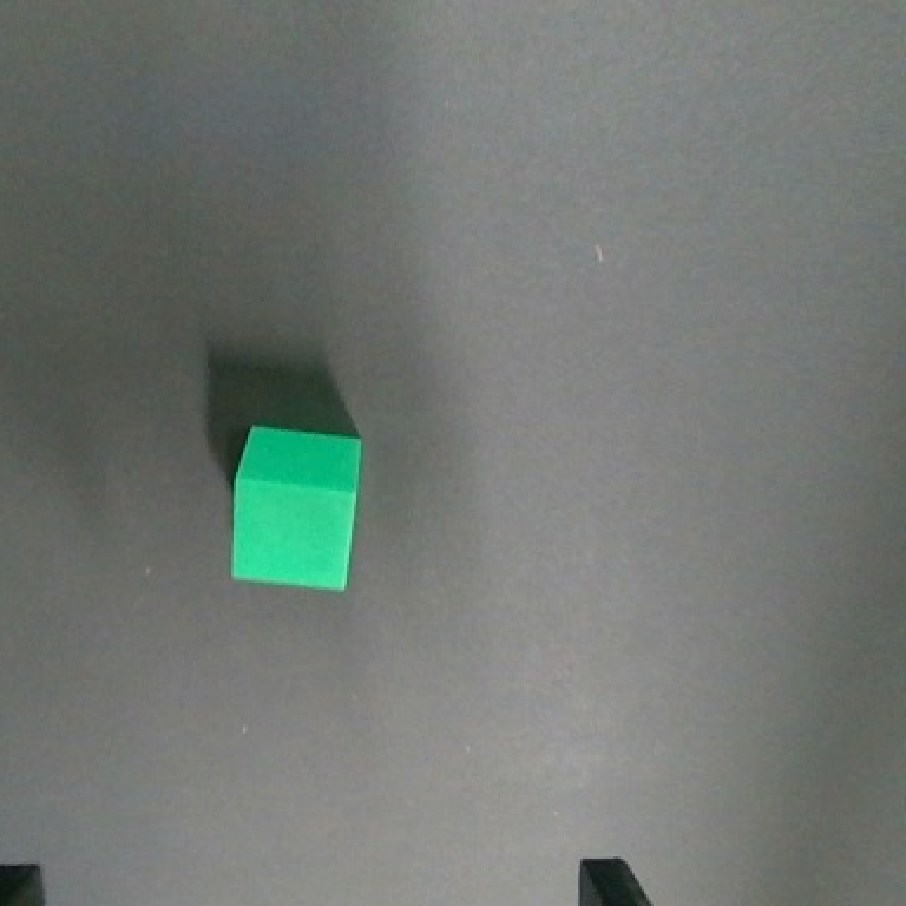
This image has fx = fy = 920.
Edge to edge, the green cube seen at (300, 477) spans 3.5 cm.
